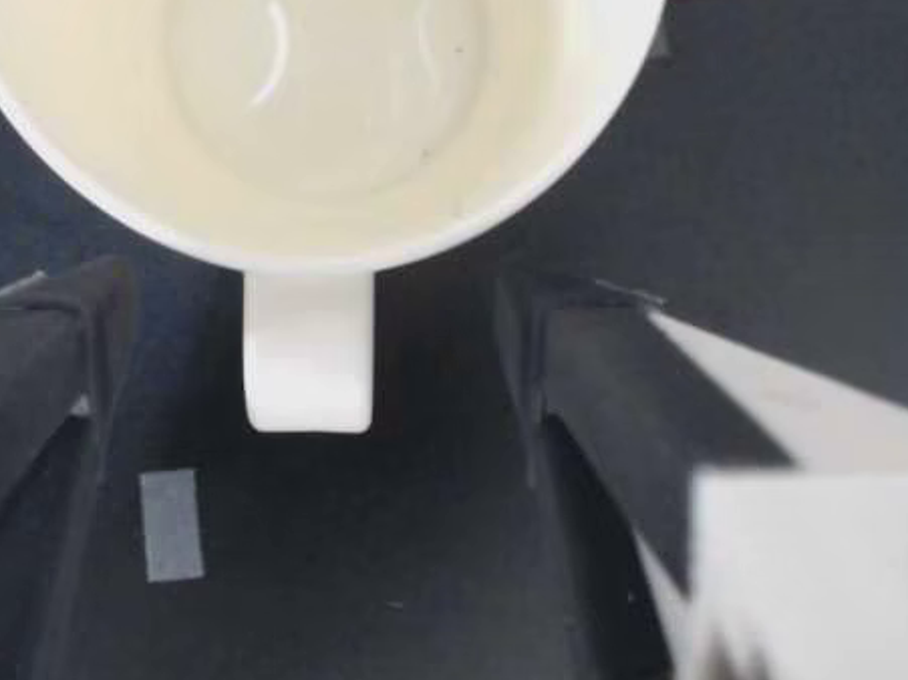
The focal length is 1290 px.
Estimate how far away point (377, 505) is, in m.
0.22
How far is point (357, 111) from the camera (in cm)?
21.9
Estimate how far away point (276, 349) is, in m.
0.15
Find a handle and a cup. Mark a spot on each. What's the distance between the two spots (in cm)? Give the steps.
Handle: at (309, 326), depth ≈ 15.3 cm
Cup: at (309, 35), depth ≈ 21.9 cm
Difference in the image plane ≈ 4.8 cm
Depth difference = 21.9 − 15.3 = 6.6 cm
Straight-line distance = √(difference in the image plane² + depth difference²) = √(4.8² + 6.6²) = 8.2 cm
